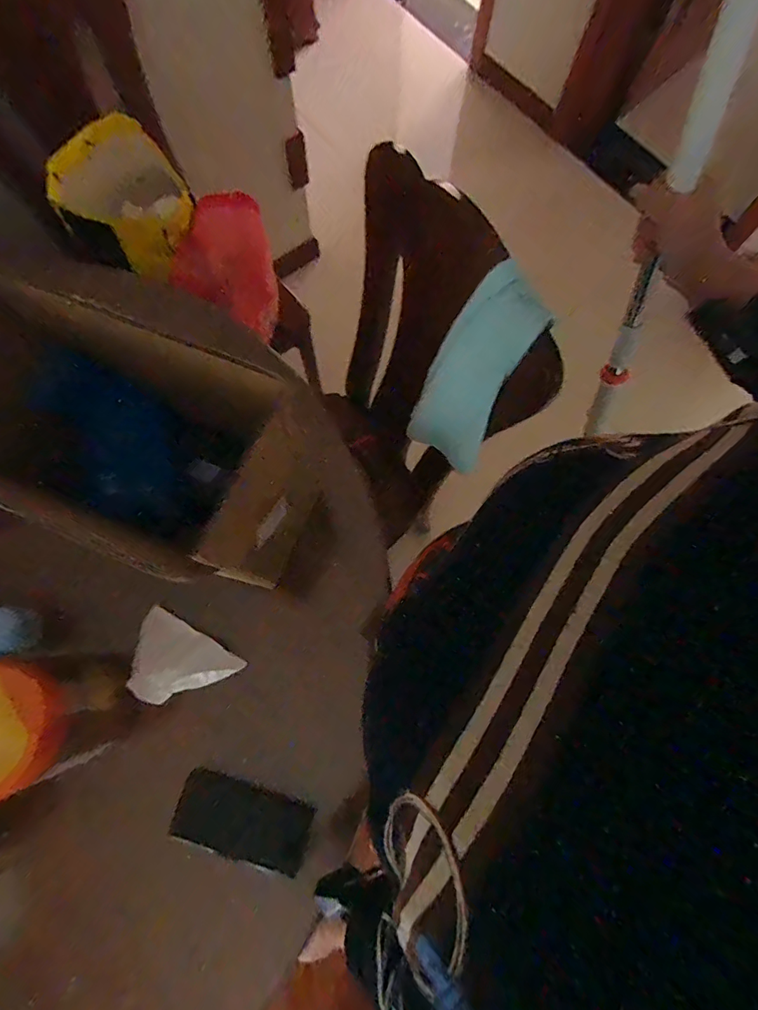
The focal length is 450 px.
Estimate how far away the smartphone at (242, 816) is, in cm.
57.3
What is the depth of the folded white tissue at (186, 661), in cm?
60.3
